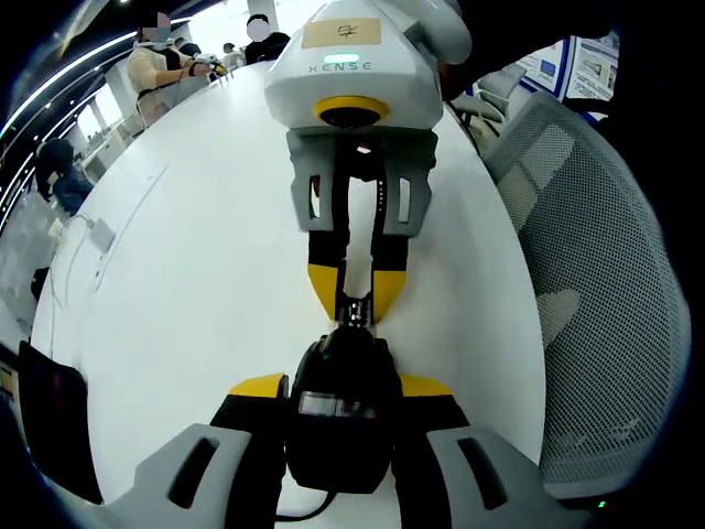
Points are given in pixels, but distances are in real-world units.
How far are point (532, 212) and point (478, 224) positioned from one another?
0.091m

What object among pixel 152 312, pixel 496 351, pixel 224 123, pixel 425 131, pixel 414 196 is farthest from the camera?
pixel 224 123

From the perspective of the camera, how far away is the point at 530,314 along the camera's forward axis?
0.555 ft

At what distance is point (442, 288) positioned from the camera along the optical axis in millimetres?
191

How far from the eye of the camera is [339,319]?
0.176 metres

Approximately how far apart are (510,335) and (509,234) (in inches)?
4.57

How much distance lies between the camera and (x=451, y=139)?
0.311 m

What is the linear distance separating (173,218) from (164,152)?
35.8 cm

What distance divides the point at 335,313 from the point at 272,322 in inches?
2.23

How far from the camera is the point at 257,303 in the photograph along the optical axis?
19.4 centimetres

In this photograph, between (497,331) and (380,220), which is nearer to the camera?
(380,220)

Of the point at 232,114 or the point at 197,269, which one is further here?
the point at 232,114

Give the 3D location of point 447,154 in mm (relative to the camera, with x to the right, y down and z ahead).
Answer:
(146, -167, 288)

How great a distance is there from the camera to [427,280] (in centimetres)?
19.6

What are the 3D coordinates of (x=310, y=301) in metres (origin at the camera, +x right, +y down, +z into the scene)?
(-0.031, 0.026, 0.193)

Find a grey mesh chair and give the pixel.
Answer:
(595, 309)

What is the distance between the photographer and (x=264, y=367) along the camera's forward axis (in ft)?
0.547

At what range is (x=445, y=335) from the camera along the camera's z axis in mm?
171
